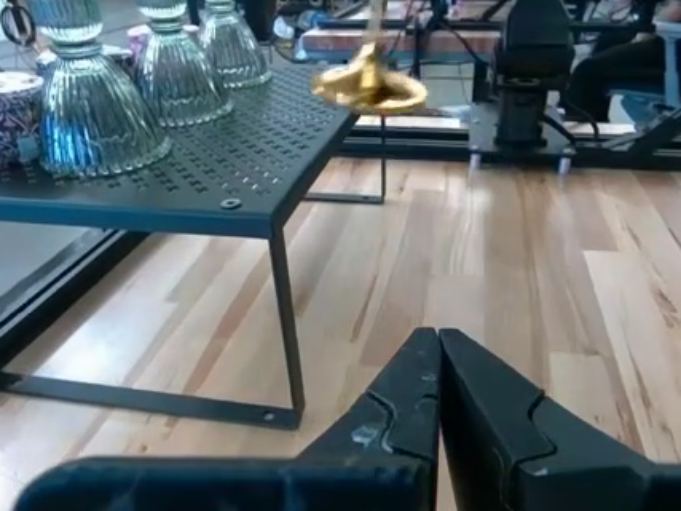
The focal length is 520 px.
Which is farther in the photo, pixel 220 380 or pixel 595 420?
pixel 220 380

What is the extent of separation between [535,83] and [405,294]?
0.338 m

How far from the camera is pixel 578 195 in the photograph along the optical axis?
1.774ft

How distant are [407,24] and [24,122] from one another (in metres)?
1.426

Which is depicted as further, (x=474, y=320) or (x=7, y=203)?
(x=474, y=320)

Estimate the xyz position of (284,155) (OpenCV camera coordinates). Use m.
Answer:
(-0.031, -0.057, 0.302)

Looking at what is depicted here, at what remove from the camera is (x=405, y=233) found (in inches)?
19.44

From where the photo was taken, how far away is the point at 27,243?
7.782 ft

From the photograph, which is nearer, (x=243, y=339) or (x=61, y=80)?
(x=61, y=80)

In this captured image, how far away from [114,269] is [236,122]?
0.196 meters

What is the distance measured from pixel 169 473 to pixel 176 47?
37.0cm

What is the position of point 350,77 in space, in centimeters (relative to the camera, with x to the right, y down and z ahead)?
(0.6, -10.2, 30.2)

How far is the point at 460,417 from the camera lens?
79 millimetres

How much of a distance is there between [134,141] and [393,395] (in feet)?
0.867

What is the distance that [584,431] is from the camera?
0.200 feet

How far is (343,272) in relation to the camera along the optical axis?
1.449ft

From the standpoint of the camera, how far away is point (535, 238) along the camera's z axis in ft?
1.537

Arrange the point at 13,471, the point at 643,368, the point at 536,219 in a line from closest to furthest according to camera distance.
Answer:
the point at 13,471 → the point at 643,368 → the point at 536,219

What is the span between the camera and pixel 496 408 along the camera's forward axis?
0.224 ft

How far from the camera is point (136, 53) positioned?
37.5 cm

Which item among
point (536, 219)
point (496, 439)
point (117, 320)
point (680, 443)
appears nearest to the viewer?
point (496, 439)

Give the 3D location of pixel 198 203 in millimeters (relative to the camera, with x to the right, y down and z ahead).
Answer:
(-65, -24, 249)

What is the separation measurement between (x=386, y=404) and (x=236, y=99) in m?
0.378
